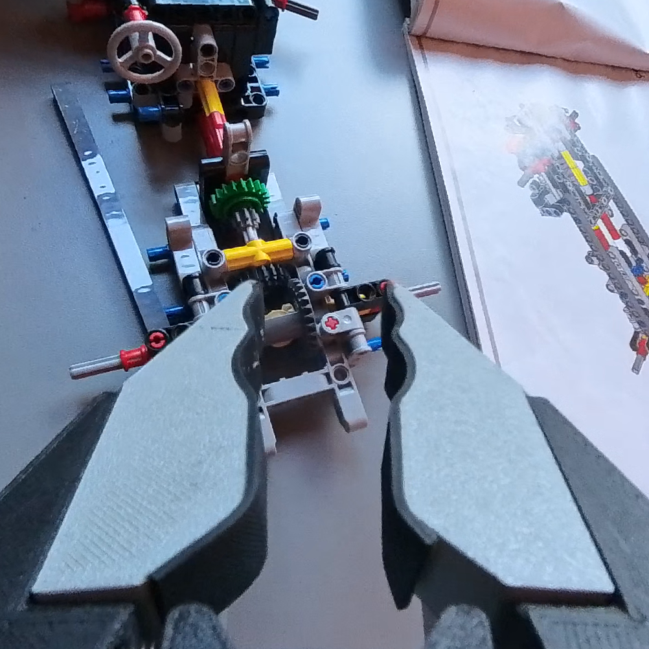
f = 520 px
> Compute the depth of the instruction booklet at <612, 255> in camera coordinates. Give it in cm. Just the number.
25.6
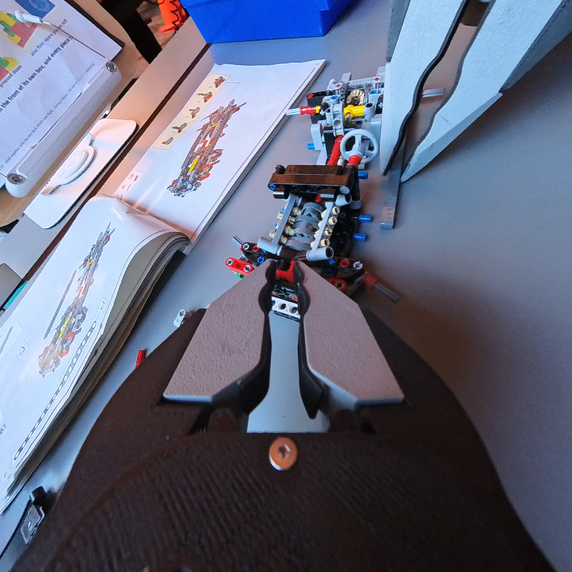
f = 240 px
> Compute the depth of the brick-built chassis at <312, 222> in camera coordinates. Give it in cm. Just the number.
15.5
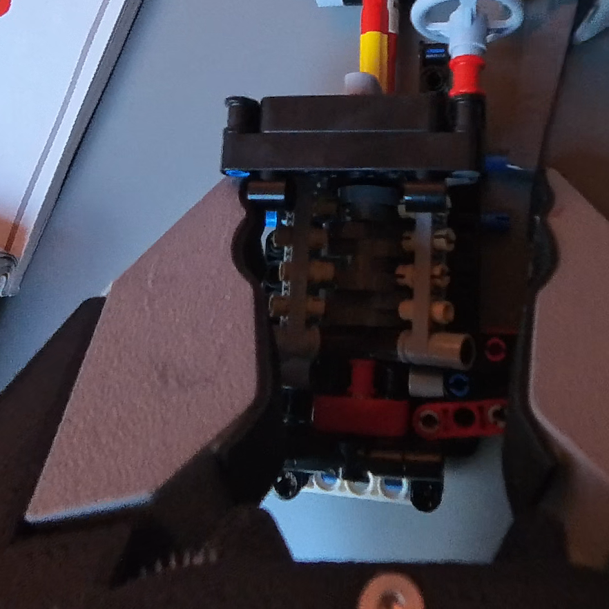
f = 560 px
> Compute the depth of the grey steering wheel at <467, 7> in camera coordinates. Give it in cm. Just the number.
10.9
